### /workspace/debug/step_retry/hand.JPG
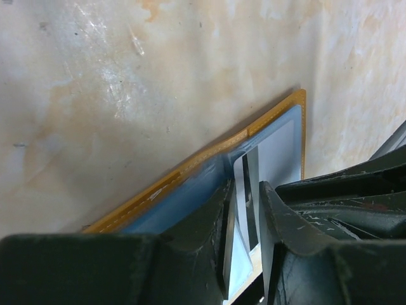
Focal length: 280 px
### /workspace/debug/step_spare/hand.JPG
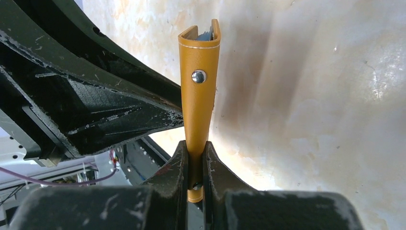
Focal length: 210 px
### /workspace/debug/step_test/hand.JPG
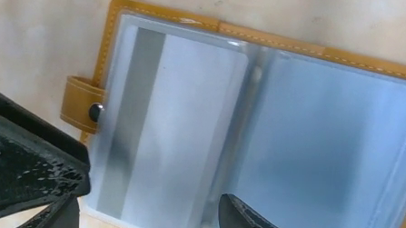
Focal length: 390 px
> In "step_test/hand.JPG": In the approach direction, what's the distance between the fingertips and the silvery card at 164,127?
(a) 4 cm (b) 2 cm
a
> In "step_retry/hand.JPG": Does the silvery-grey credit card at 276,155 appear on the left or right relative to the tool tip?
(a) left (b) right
b
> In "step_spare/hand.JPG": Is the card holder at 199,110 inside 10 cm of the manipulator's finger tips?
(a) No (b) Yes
b
